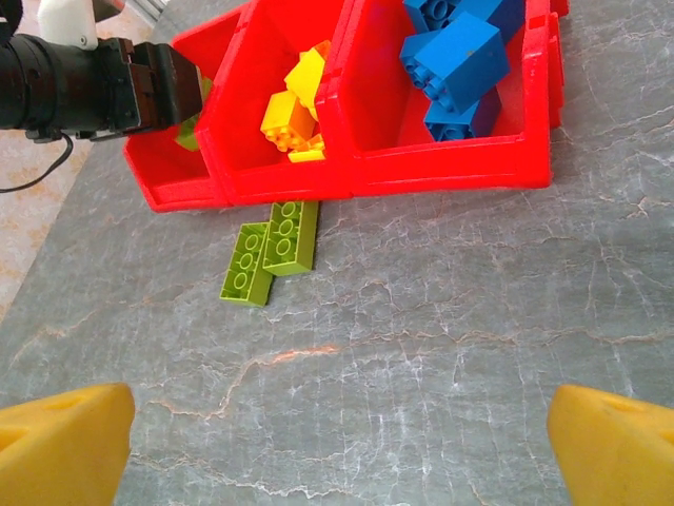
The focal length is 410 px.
Which is further into the scene, the surface at 306,249 or the surface at 594,209? Use a full sentence.
Answer: Comparing the surface at 306,249 with the surface at 594,209, the object at greater depth is the surface at 306,249.
Work out how far the surface at 562,189 is from the camera's viewpoint. Use a full sentence.
Answer: The camera is separated from the surface at 562,189 by 23.3 centimeters.
Taking depth into account, what's the distance between the surface at 562,189 and the surface at 608,480? Use a full sentence.
Answer: The surface at 562,189 and the surface at 608,480 are 19.2 centimeters apart.
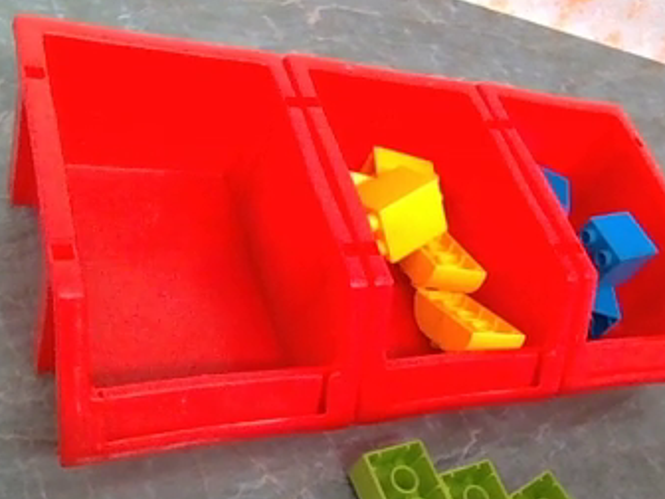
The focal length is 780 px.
Which is further into the scene, the surface at 297,149 or the surface at 66,258? Use a full sentence.
Answer: Comparing the surface at 297,149 with the surface at 66,258, the object at greater depth is the surface at 297,149.
Work out how far the surface at 309,414 is from the camera's viewpoint. Use a full sentence.
Answer: The camera is separated from the surface at 309,414 by 32.6 centimeters.
Taking depth into account, what's the distance between the surface at 105,462 and the surface at 95,496? Use a full sentence.
Answer: The surface at 105,462 and the surface at 95,496 are 1.5 centimeters apart.
